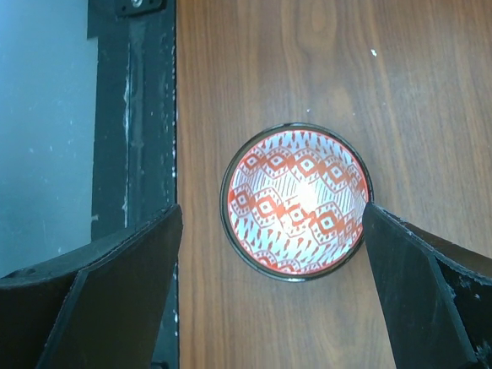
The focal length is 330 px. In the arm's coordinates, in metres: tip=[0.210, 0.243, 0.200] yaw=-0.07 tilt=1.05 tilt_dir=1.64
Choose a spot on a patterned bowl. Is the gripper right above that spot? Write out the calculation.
Patterned bowl: at (296, 191)
Going straight down, the gripper lands at: (316, 218)
Gap right in the picture ≈ -0.019 m
Gap up in the picture ≈ 0.027 m
Picture right, in the arm's axes = (cos(yaw), sin(yaw)) = (cos(-0.07), sin(-0.07)) = (0.998, -0.070)
Picture up, in the arm's axes = (-sin(yaw), cos(yaw)) = (0.070, 0.998)
Move = gap right · picture right + gap up · picture up = -0.019 · (0.998, -0.070) + 0.027 · (0.070, 0.998) = (-0.017, 0.028) m
Target = tip + move = (0.210, 0.243) + (-0.017, 0.028) = (0.193, 0.271) m
Distance to move = √((-0.017)² + 0.028²) = 0.033 m
Lined up (within 0.02 m)? 0.033 ≥ 0.02, so no
